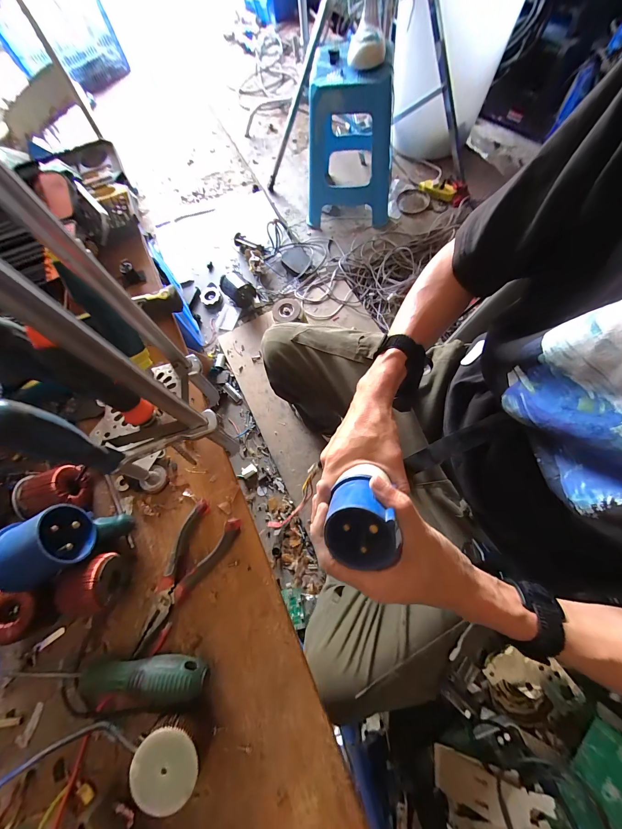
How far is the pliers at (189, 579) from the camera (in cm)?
30.2
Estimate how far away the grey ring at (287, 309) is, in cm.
91.3
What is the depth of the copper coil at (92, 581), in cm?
28.8
